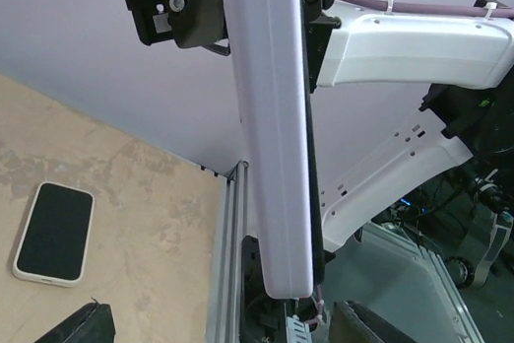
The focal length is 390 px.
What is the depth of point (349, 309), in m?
0.084
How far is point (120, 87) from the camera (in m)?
0.727
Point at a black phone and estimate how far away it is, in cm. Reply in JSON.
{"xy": [53, 244], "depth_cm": 45.6}
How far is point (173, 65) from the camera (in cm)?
70.1
